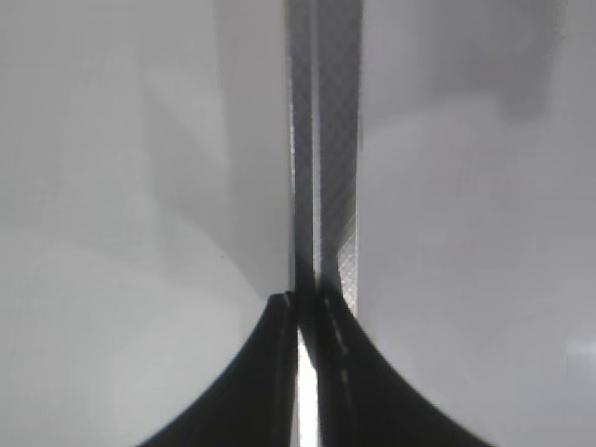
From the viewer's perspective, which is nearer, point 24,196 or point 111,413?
point 24,196

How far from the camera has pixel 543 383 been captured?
17.2 cm

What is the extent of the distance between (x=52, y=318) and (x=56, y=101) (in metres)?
0.074

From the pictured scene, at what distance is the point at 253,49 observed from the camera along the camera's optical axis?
132 mm

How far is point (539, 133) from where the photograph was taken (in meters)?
0.141

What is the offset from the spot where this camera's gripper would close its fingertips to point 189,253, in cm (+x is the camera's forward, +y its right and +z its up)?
(3.2, -3.9, 2.0)

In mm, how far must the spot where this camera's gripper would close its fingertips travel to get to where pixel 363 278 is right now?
43

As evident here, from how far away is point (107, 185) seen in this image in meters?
0.144

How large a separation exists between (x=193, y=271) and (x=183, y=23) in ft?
0.253

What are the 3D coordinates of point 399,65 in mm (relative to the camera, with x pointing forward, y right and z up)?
(134, 29, 42)

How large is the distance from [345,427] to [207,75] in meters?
0.103

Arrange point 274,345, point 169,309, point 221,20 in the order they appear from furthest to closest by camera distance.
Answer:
point 169,309
point 221,20
point 274,345

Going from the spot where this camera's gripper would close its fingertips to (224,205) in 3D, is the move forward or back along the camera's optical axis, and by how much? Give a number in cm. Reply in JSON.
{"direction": "forward", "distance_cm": 2.7}

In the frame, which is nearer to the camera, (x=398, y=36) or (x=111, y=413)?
(x=398, y=36)

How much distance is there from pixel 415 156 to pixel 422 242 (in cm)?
2.9

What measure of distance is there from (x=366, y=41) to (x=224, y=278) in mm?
88

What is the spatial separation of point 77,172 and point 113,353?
0.217 feet

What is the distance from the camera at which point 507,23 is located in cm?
13.1

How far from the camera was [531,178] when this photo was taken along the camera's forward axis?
0.146 meters

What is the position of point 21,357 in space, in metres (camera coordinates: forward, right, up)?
(0.163, -0.098, -0.053)

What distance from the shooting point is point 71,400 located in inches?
6.69

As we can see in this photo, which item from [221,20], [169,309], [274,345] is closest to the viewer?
[274,345]

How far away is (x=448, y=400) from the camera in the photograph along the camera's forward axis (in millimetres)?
174

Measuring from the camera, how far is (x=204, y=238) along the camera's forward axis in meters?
0.150

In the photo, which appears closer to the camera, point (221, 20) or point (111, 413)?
point (221, 20)

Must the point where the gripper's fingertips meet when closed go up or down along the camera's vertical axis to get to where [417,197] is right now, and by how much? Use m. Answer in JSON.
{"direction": "up", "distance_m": 0.039}

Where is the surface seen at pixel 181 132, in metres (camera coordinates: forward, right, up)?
(0.139, -0.035, 0.023)
